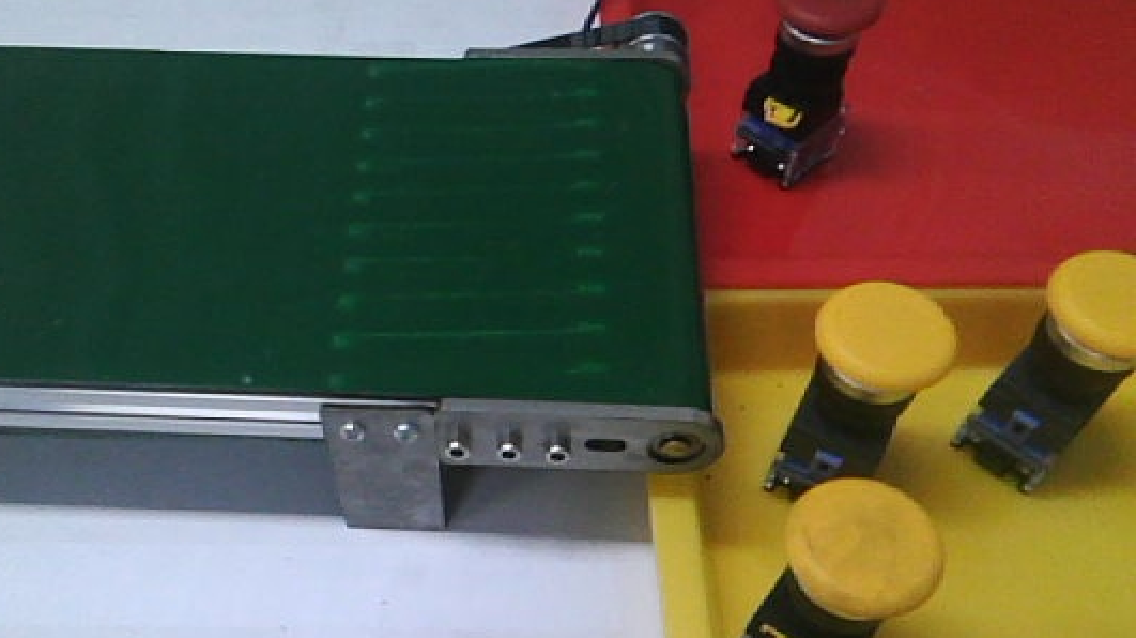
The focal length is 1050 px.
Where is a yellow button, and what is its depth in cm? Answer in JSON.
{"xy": [867, 557], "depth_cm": 26.0}
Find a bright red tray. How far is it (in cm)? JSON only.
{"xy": [987, 163], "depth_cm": 43.2}
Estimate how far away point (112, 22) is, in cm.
50.6
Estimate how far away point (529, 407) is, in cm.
29.6
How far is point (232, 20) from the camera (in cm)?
50.5
